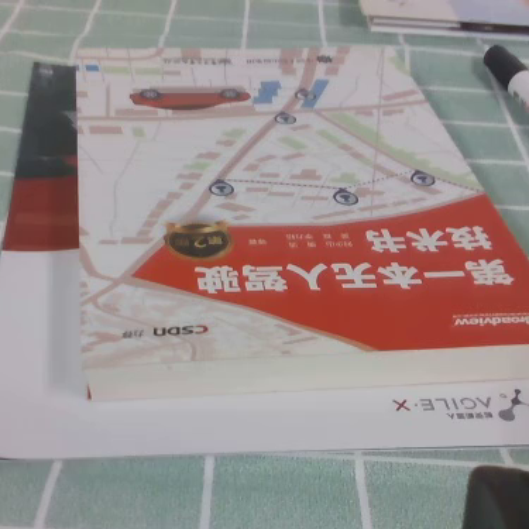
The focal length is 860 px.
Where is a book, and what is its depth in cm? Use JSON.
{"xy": [291, 232], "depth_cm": 36.8}
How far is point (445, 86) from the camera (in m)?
0.502
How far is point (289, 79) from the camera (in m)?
0.486
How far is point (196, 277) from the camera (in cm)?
34.4
